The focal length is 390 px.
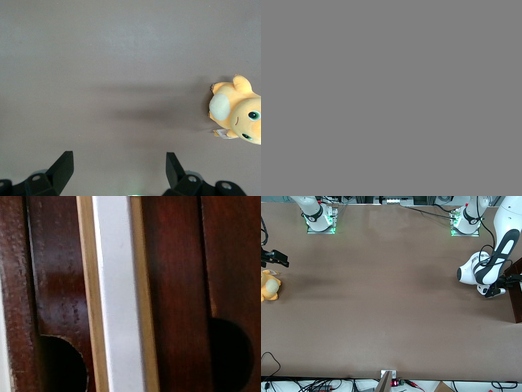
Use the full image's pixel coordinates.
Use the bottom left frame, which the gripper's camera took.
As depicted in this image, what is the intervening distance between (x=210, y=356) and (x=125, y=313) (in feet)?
0.184

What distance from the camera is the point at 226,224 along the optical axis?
0.181 meters

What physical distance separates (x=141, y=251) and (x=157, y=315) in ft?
0.103

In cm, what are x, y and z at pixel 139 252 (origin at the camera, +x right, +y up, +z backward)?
(0.4, 1.8, -17.1)

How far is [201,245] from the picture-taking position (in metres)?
0.182

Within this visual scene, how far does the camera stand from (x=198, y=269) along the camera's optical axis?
7.18 inches

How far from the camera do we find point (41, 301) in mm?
183

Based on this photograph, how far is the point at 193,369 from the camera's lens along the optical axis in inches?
7.23

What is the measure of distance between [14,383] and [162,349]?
70 millimetres

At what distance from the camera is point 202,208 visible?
18.0 cm

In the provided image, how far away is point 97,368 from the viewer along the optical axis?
180 millimetres

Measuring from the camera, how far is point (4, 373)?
0.184 m

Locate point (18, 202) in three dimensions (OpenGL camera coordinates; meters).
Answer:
(-0.050, 0.042, -0.180)
